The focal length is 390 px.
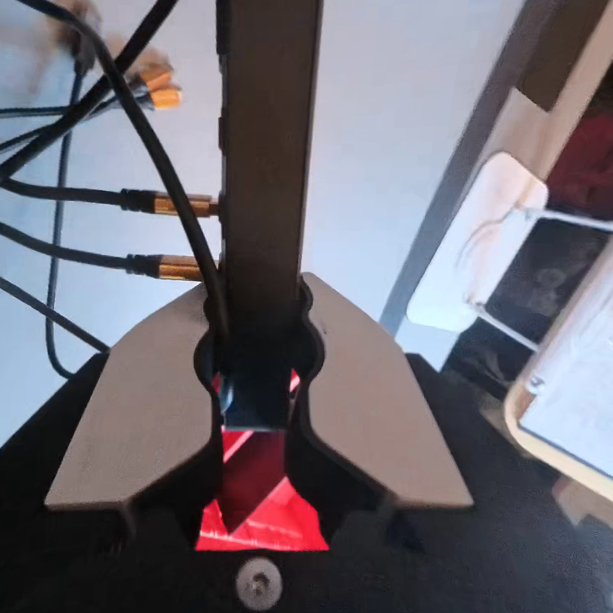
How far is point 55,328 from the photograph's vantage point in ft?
0.918

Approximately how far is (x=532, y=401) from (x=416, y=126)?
310mm

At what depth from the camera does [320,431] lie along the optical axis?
75 millimetres

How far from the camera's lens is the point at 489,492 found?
0.222 ft

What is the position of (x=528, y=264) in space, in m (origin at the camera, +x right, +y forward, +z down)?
(1.096, 2.135, -0.207)

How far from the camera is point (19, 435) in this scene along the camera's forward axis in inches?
2.64

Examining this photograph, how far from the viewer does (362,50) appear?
1.071 ft

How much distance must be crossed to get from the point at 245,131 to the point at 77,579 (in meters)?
0.091

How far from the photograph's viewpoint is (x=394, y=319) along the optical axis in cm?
52.2

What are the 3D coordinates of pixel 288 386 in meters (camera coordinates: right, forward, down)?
(-0.006, 0.117, 0.024)

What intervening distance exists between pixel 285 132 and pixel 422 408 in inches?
2.73

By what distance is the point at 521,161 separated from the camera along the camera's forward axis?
20.35 inches

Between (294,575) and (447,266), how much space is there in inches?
20.27

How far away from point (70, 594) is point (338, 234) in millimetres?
378

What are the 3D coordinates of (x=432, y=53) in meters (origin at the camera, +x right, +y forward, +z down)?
(0.108, 0.367, -0.225)

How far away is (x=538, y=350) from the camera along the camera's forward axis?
0.439 m

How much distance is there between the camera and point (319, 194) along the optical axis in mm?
367

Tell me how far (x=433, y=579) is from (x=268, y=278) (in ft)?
0.242
